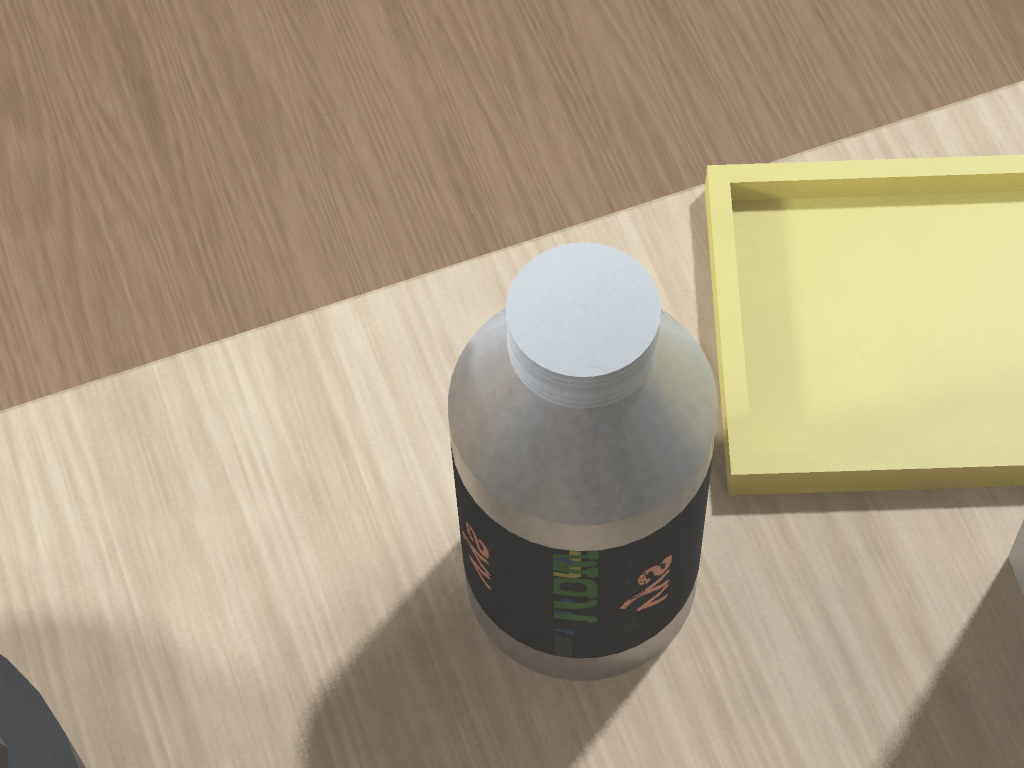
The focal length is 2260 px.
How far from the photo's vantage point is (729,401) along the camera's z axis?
0.557 m

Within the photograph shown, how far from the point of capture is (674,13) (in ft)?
5.205

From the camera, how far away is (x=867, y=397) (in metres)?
0.567

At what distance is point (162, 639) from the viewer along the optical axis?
54.4cm

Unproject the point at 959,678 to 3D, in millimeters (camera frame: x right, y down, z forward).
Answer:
(106, 70, 535)

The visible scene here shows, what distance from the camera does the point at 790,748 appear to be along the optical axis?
0.528m

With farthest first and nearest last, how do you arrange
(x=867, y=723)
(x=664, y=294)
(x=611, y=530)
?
(x=664, y=294) → (x=867, y=723) → (x=611, y=530)

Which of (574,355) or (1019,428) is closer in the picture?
(574,355)

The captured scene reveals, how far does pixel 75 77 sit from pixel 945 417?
3.650ft

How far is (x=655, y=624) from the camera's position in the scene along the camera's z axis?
51.9cm

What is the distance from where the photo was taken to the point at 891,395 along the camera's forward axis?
1.860ft

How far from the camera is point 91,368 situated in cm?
146.4

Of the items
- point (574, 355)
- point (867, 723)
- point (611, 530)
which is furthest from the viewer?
point (867, 723)

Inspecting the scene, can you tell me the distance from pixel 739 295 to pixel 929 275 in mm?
49

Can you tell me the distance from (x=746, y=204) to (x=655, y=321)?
0.167 meters

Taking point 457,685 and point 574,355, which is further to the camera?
point 457,685

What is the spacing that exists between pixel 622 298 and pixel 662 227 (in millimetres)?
161

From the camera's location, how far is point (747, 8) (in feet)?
5.207

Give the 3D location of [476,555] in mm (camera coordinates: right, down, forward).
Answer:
(-8, 38, 503)

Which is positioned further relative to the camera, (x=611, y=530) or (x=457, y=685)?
(x=457, y=685)

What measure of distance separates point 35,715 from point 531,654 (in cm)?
11.4

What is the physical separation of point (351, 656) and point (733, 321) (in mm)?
127

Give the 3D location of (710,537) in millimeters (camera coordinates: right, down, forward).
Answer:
(49, 38, 553)
